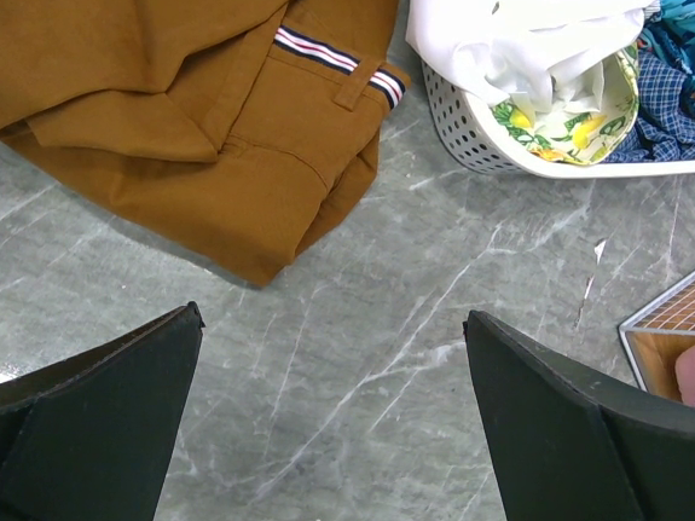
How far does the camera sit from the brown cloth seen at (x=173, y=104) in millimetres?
255

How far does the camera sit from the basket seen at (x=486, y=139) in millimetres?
303

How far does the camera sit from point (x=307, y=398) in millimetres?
330

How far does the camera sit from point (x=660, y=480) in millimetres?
56

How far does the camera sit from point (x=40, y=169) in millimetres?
272

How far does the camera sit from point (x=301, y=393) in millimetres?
329

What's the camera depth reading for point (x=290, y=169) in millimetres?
262

